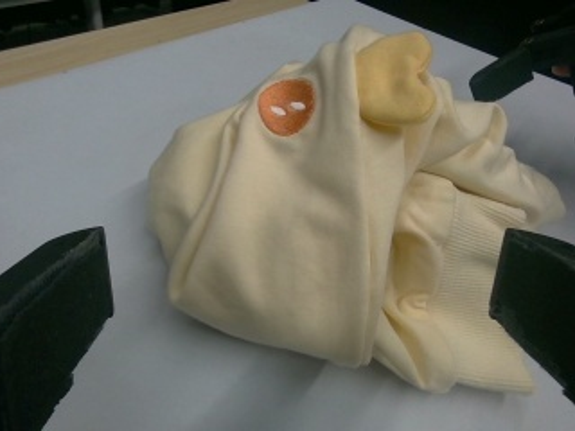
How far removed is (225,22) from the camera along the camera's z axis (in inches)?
17.96

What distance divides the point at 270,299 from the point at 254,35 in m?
0.329

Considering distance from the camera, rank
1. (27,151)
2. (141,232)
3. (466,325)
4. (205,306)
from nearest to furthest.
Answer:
(205,306)
(466,325)
(141,232)
(27,151)

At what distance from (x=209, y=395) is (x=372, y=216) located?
91 mm

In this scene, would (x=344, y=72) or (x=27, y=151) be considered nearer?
(x=344, y=72)

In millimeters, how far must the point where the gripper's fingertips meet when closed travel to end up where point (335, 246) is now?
28

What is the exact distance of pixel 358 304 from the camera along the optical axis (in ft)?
0.438

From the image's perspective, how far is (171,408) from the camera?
140 mm

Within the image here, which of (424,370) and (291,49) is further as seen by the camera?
(291,49)

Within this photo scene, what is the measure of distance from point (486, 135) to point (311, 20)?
1.107 feet

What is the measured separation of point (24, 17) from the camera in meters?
1.628

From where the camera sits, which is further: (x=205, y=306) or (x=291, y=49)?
(x=291, y=49)

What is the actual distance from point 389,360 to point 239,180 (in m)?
0.090

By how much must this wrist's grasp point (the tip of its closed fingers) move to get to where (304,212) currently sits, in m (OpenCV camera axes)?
(0.003, -0.009, 0.030)

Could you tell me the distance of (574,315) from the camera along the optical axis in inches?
2.77

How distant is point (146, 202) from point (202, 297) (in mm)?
87

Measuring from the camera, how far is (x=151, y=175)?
17.8cm

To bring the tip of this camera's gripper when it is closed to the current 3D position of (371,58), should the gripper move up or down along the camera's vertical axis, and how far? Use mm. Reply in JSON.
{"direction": "up", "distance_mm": 69}

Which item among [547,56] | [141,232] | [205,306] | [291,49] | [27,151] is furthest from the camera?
[291,49]

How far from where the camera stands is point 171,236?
0.162m

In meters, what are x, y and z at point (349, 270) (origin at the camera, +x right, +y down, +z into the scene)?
(0.021, 0.019, 0.135)

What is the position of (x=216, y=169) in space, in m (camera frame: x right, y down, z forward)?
(-0.029, -0.019, 0.158)

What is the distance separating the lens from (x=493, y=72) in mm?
272

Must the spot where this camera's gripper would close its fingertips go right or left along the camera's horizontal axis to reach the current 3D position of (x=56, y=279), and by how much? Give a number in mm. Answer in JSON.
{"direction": "left", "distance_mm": 43}

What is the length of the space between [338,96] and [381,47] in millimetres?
28

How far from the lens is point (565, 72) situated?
26.1 cm

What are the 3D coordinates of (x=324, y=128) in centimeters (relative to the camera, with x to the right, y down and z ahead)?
(1.4, -3.3, 15.0)
